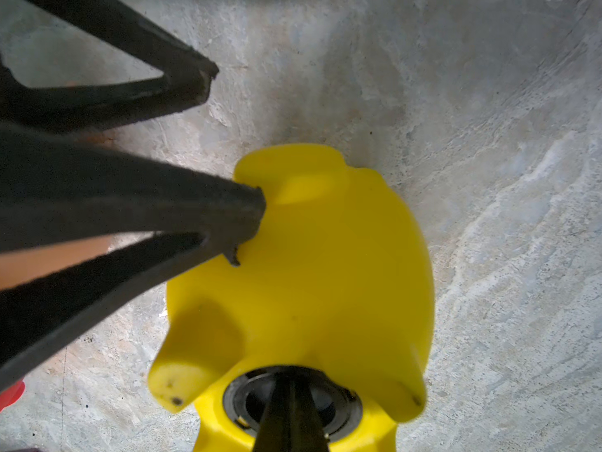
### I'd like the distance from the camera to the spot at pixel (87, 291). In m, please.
0.062 meters

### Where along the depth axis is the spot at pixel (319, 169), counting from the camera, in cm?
9.6 centimeters

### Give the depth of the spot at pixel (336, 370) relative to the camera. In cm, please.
8.4 centimeters

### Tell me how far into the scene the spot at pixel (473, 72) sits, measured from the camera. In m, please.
0.144 meters

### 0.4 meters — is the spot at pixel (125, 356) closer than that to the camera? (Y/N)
Y

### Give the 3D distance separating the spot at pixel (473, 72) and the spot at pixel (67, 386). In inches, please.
14.7 inches

